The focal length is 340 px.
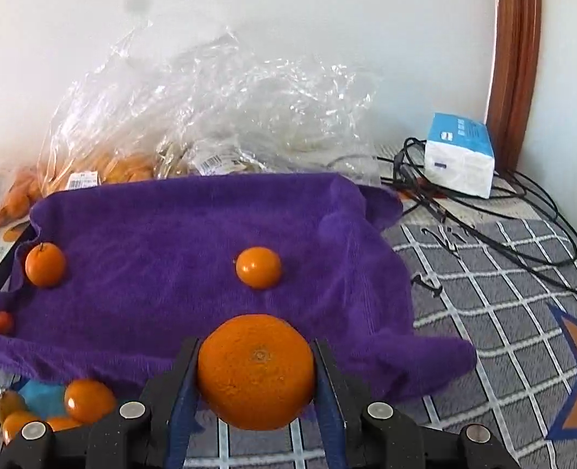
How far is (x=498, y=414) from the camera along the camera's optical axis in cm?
15.8

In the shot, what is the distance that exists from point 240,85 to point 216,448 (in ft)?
1.20

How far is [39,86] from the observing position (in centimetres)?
35.9

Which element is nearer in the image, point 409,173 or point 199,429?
point 199,429

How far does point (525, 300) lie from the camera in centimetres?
23.7

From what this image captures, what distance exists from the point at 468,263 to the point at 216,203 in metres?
0.25

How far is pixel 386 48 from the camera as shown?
415mm

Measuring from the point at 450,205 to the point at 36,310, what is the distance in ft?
1.43

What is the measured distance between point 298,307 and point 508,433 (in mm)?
174

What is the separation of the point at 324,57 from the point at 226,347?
0.43 metres

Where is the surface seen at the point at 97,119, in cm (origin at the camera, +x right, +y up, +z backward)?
(-24.6, 15.7, -37.1)

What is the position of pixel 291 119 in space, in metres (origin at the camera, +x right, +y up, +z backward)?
(0.005, 0.140, -0.391)

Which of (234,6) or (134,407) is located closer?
(134,407)

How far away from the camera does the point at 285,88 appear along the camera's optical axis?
358 mm

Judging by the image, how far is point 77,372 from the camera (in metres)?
0.17

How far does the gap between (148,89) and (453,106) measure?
458mm

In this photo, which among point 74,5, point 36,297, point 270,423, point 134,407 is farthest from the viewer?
point 74,5

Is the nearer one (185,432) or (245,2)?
(185,432)

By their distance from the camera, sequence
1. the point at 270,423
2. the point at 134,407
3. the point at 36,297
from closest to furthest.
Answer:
1. the point at 134,407
2. the point at 270,423
3. the point at 36,297

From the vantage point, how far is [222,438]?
6.55 inches

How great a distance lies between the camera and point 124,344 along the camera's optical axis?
0.692 ft

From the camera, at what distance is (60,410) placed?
0.547 feet

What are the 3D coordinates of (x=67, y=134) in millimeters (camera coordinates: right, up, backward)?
(-292, 143, -366)
